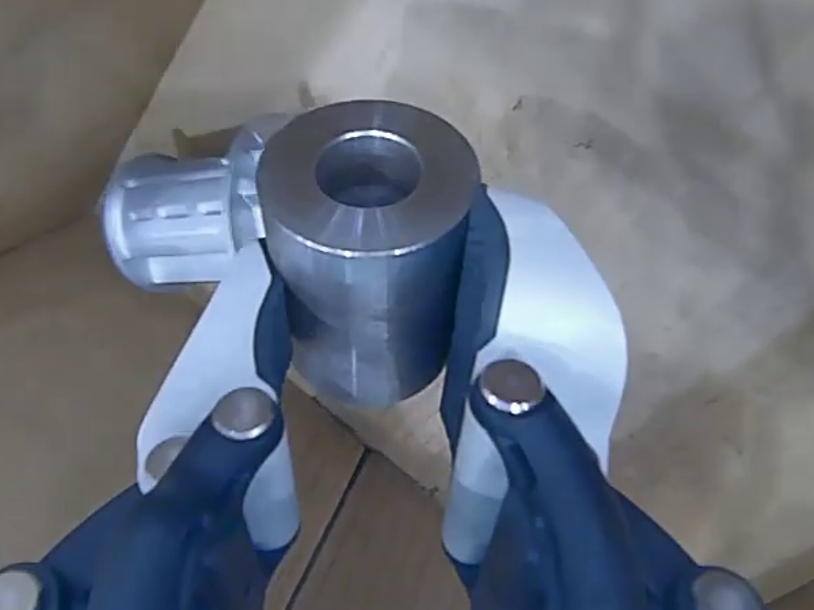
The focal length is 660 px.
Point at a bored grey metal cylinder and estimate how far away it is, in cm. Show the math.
Location: (365, 187)
Edge pixels: (328, 395), (382, 100)
Span in the image = sqrt((382 - 328)^2 + (395 - 100)^2) = 300 px
Real span ≈ 5.7 cm
Depth = focal length * real span / span in the image = 660 * 5.7 / 300 = 12.5 cm
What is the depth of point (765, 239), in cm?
19.0
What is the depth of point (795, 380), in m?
0.203
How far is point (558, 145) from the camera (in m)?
0.197
